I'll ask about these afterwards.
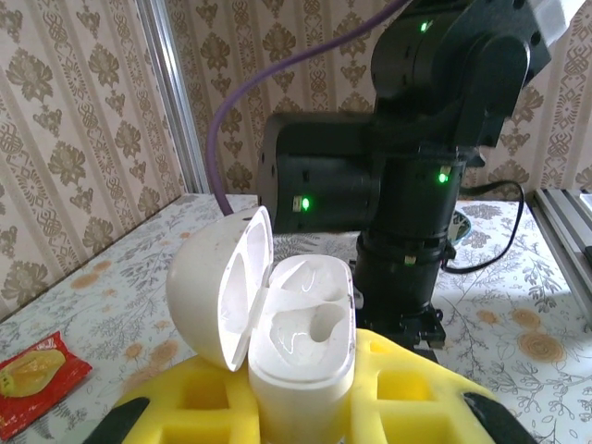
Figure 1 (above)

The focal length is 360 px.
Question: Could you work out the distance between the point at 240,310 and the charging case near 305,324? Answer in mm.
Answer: 14 millimetres

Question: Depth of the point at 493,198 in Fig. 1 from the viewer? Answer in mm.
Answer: 687 millimetres

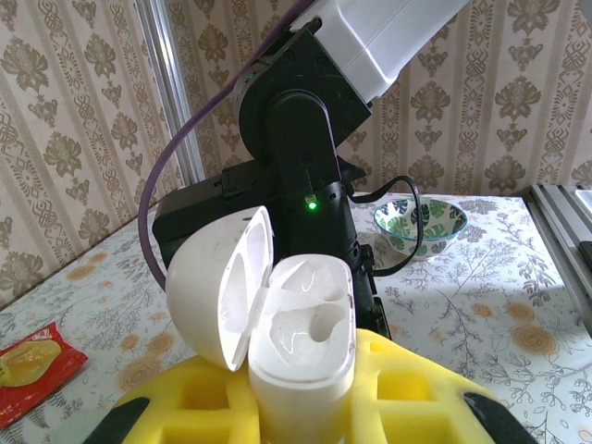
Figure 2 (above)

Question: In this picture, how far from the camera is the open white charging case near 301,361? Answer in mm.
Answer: 65 millimetres

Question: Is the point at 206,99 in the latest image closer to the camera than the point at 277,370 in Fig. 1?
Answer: no

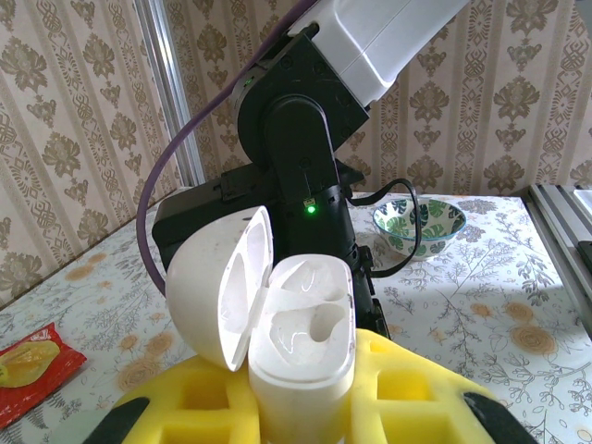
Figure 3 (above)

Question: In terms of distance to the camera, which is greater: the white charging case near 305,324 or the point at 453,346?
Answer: the point at 453,346

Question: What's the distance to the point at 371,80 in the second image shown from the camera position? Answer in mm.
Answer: 196 millimetres

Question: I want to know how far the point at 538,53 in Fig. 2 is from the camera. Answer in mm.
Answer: 569 millimetres

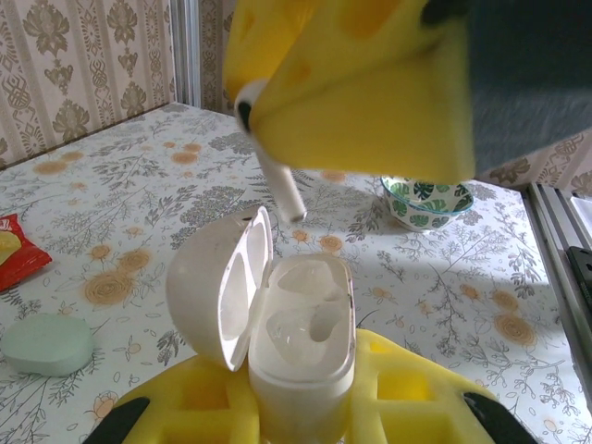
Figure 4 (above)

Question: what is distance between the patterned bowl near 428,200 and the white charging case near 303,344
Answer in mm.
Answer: 489 millimetres

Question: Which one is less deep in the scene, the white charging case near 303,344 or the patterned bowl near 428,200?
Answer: the white charging case

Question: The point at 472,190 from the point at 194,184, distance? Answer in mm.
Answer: 451 millimetres

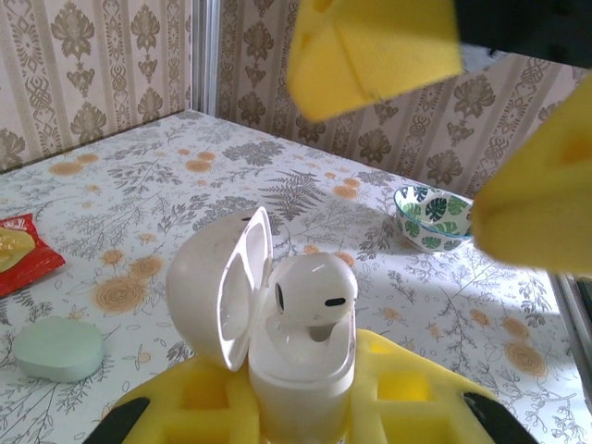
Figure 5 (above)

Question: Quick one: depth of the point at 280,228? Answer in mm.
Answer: 470 millimetres

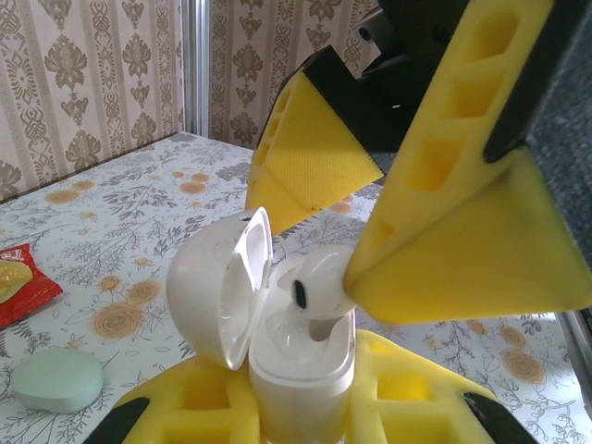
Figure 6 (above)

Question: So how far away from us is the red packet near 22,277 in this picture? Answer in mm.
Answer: 348 millimetres

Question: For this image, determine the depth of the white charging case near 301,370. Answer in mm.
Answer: 62 millimetres

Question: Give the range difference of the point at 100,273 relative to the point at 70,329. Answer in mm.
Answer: 66 millimetres

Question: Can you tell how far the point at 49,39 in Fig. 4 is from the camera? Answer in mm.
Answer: 505 millimetres

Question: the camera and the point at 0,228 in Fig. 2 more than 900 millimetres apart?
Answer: no

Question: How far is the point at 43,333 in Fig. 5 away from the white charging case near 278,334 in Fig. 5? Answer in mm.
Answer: 276 millimetres

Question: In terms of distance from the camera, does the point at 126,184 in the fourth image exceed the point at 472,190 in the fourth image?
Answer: no

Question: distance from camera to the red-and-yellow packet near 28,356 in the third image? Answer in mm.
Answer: 381 millimetres

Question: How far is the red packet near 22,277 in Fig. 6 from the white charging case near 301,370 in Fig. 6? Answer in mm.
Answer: 394 millimetres

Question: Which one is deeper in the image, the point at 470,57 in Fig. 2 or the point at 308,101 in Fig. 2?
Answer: the point at 470,57 in Fig. 2

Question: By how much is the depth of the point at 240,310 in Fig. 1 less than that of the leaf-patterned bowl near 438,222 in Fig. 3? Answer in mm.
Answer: 451 millimetres

